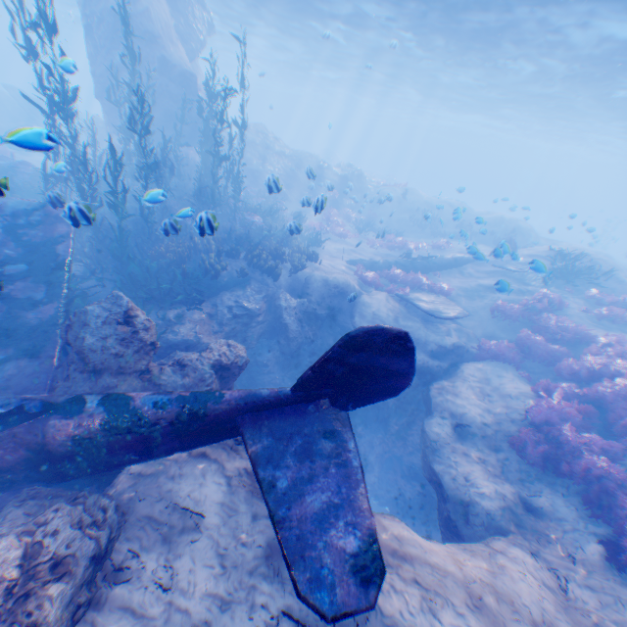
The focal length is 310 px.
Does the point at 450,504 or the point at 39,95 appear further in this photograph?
the point at 39,95

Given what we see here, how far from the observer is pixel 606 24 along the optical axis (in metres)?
14.4

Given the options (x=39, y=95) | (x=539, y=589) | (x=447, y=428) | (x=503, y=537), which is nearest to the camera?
(x=539, y=589)

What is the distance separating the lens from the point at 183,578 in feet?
13.2

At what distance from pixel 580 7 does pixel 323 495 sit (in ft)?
70.6

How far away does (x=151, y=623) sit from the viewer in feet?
12.0

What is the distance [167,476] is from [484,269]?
1794 centimetres

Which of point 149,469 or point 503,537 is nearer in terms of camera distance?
point 149,469

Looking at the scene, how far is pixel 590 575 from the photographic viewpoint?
5977mm

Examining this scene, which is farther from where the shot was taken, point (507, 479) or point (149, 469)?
point (507, 479)

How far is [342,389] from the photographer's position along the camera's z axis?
505 cm

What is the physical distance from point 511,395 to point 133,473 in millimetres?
11039

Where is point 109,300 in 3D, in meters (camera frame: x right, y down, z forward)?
(-3.84, -0.25, 5.90)

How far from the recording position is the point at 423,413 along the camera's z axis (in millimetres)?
11711

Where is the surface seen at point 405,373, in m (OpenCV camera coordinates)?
(1.51, 0.99, 5.18)

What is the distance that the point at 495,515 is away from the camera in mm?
7277

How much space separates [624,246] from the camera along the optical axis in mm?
56219

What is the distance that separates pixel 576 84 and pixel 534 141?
41697mm

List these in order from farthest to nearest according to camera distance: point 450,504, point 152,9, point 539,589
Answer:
point 152,9, point 450,504, point 539,589

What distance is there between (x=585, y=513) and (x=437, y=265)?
13.0 meters

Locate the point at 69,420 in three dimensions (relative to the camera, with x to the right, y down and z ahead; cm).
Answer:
(-322, 141, 413)

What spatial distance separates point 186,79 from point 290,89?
191 feet

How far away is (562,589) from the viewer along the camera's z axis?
18.6 feet
